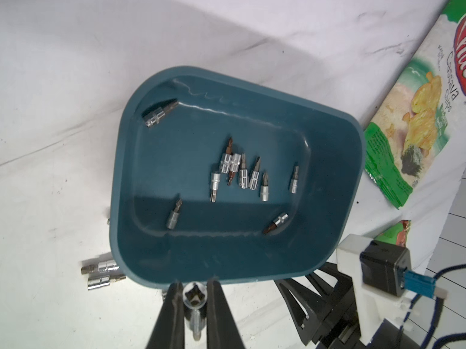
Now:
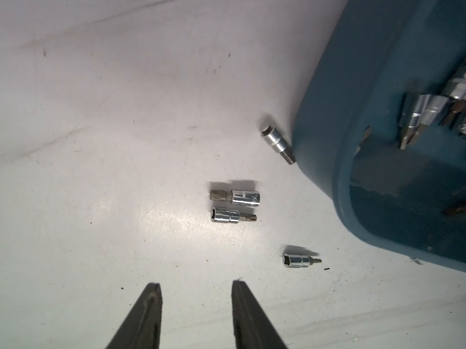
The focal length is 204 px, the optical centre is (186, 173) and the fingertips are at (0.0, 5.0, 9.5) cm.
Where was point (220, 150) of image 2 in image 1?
[81, 238]
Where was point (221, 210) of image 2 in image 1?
[93, 279]
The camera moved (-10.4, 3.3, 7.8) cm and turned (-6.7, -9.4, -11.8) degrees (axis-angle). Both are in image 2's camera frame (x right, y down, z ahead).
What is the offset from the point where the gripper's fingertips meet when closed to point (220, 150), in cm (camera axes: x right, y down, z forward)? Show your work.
Same point in image 1: (81, 238)
Lens distortion: small
Without the rotation = (81, 238) rotated by (6.7, 9.4, 11.8) degrees = (115, 192)
Parallax in x = 115 - 220 = -105 px
Pixels from centre = 115 - 186 = -71 px
Depth = (focal length * move right - pixels from centre * move ahead) / parallax = (204 * (-10.4) - (-71) * 7.8) / (-105) = (-2121.6 - (-553.8)) / (-105) = -1567.8 / (-105) = 14.9 cm
Right of the camera = (x - centre x) * depth / focal length = (220 - 186) * 14.9 / 204 = 2.5 cm
Down from the camera = (y - centre y) * depth / focal length = (150 - 173) * 14.9 / 204 = -1.7 cm
From the fingertips = (right, down, depth) - fingertips = (2.5, -1.7, 14.9) - (0.0, 5.0, 9.5) = (2.5, -6.7, 5.4) cm
Between the fingers? no
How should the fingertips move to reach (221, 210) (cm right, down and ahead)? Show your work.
Same point in image 1: (93, 279)
Lens distortion: small
Without the rotation = (93, 279) rotated by (6.7, 9.4, 11.8) degrees = (119, 230)
Parallax in x = 119 - 221 = -102 px
Pixels from centre = 119 - 186 = -67 px
Depth = (focal length * move right - pixels from centre * move ahead) / parallax = (204 * (-10.4) - (-67) * 7.8) / (-102) = (-2121.6 - (-522.6)) / (-102) = -1599 / (-102) = 15.7 cm
Right of the camera ≈ 2.8 cm
Down from the camera ≈ 2.7 cm
From the fingertips = (right, down, depth) - fingertips = (2.8, 2.7, 15.7) - (0.0, 5.0, 9.5) = (2.8, -2.3, 6.2) cm
Between the fingers? no
